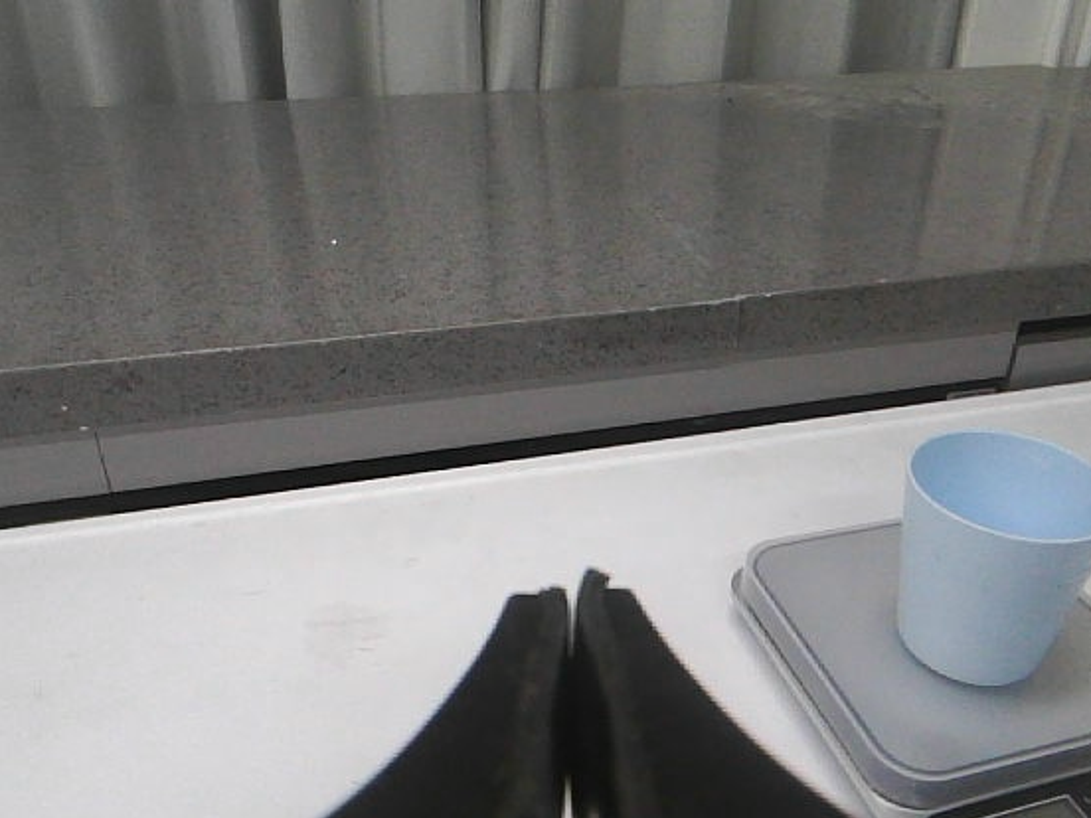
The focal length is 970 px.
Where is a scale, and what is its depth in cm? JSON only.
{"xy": [1048, 785], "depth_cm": 37.0}
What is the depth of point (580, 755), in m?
0.10
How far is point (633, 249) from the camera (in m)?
0.65
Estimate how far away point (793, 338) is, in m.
0.61
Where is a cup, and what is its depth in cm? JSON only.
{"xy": [973, 581], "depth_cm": 36.0}
